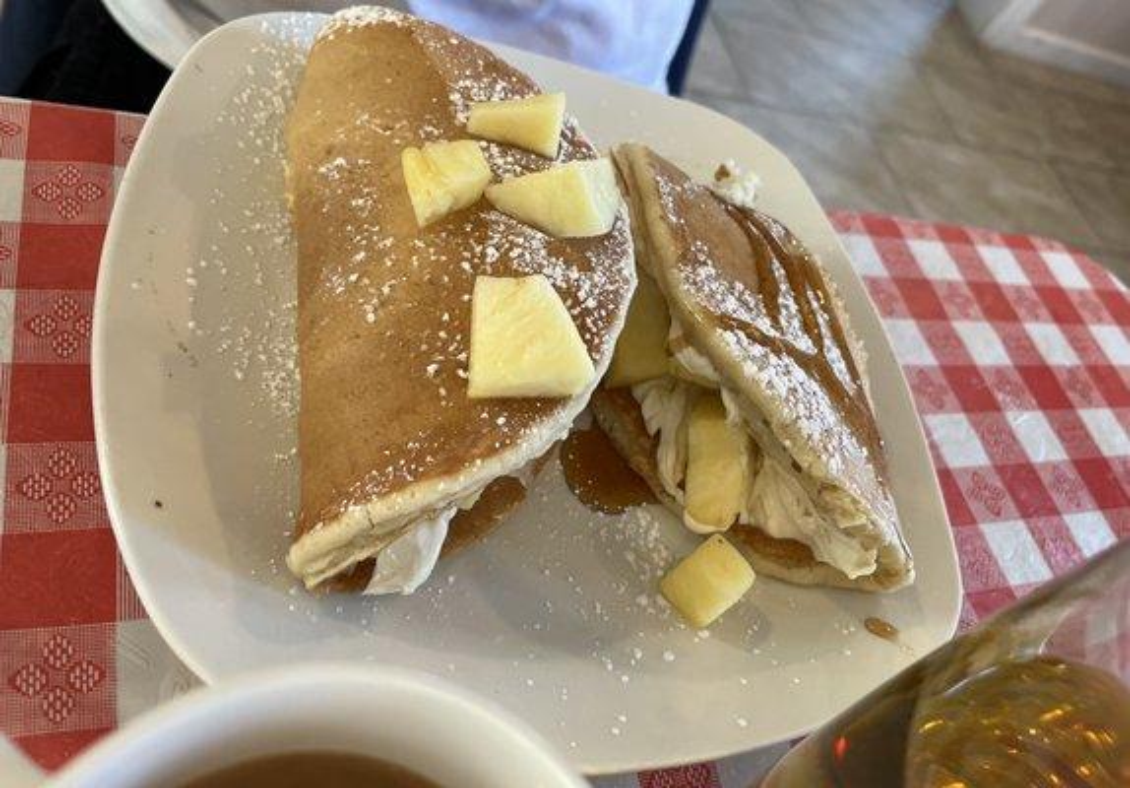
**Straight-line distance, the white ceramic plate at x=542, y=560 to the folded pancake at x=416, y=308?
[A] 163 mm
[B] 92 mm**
B

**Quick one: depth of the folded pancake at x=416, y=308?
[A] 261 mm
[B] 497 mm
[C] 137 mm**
B

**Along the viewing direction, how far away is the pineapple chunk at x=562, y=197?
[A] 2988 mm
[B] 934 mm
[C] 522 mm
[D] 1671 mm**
C

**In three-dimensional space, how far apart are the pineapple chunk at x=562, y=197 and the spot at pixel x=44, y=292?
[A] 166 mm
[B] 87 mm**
A

